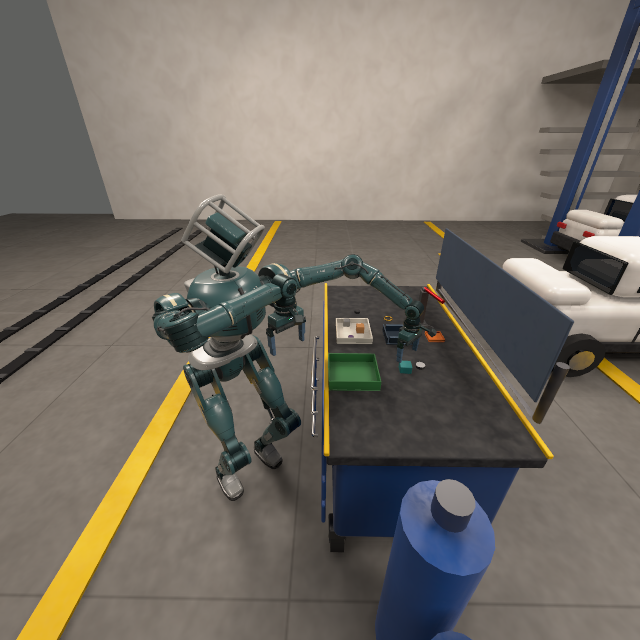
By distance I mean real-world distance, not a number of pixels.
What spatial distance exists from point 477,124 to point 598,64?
194.0cm

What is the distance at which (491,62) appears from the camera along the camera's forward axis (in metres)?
5.883

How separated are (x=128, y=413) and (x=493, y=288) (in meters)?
2.338

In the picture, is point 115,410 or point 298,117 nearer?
point 115,410

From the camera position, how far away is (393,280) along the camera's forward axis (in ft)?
13.786

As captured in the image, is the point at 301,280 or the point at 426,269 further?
the point at 426,269

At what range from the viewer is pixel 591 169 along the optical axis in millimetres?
4771

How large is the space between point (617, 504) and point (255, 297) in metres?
2.131

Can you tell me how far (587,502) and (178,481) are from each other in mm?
2167

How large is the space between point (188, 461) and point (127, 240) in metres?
5.408

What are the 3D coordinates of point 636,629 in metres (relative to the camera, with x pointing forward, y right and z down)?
(1.209, 1.216, 1.189)

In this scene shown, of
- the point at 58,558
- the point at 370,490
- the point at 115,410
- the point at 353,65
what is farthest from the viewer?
the point at 353,65

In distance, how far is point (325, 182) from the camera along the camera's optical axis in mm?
6952

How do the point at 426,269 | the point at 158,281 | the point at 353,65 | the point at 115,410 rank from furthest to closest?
the point at 353,65 → the point at 426,269 → the point at 158,281 → the point at 115,410

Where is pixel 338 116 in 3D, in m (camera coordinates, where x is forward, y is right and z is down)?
(6.340, 0.373, -4.098)

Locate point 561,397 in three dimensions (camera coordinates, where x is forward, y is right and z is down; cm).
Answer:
(229.7, 176.2, 56.6)

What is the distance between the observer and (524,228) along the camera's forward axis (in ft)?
21.900

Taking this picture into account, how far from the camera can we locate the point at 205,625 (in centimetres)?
121.8

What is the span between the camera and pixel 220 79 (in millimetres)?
6069

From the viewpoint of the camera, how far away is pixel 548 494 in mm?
1669

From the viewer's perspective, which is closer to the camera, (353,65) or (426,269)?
(426,269)

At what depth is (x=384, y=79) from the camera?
6032 mm

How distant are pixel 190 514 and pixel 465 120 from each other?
25.509 ft
